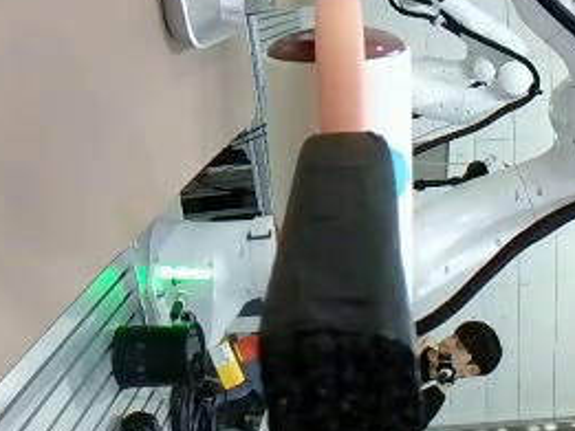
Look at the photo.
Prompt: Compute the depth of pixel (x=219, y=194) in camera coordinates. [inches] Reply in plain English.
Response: Depth: 101.1 inches.

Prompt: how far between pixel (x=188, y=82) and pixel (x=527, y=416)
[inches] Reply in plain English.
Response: Around 163.6 inches, point to point.

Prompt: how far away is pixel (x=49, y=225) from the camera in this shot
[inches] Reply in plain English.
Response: Close to 20.2 inches.

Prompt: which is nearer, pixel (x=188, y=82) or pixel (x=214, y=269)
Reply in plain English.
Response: Pixel (x=188, y=82) is closest.

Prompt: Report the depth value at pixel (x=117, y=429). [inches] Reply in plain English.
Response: Pixel (x=117, y=429) sits about 36.8 inches away.

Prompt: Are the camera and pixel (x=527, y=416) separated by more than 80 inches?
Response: yes

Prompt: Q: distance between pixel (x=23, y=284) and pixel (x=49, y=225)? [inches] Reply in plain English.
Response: About 2.1 inches.

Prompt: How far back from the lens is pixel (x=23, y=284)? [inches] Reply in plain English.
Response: Approximately 18.6 inches.

